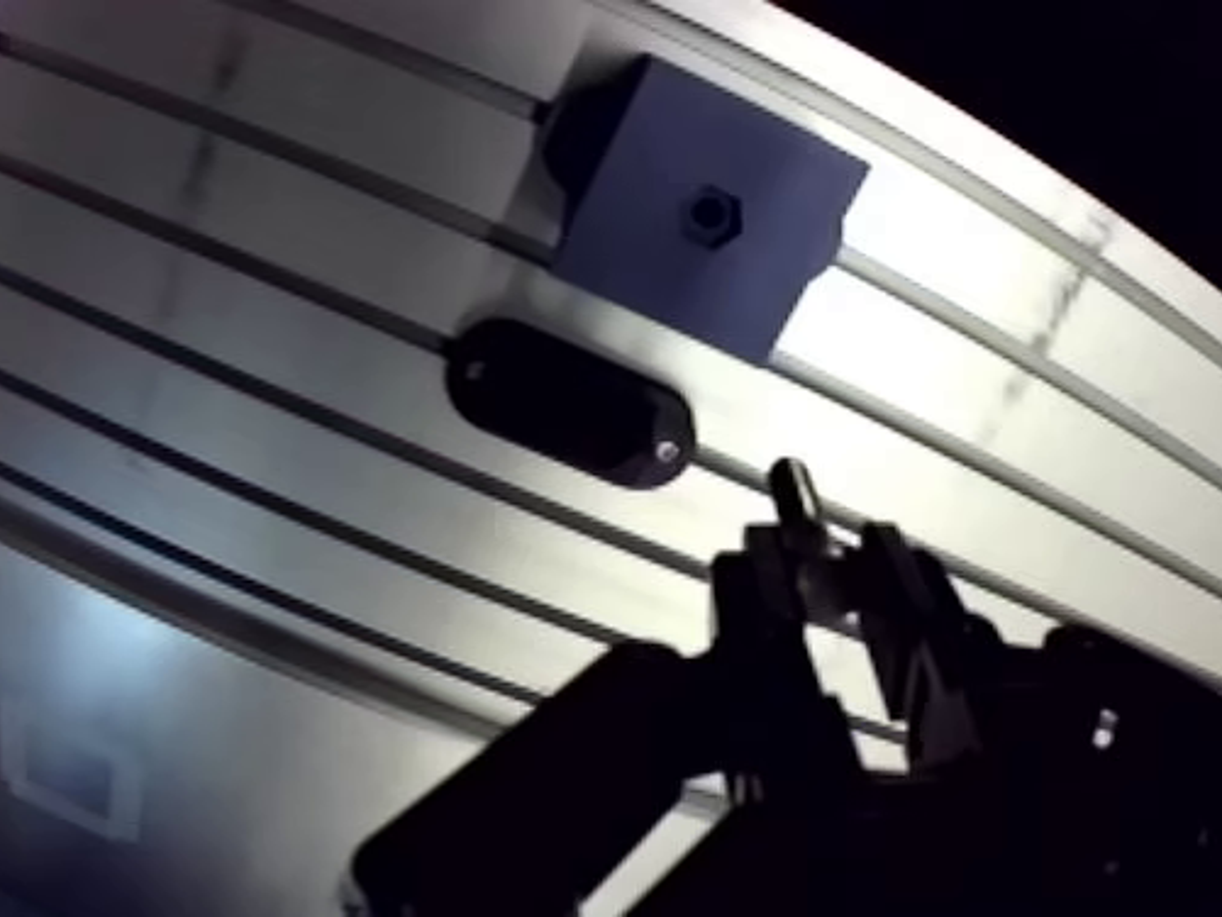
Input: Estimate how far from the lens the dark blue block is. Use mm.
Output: 276 mm
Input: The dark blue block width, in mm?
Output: 72 mm
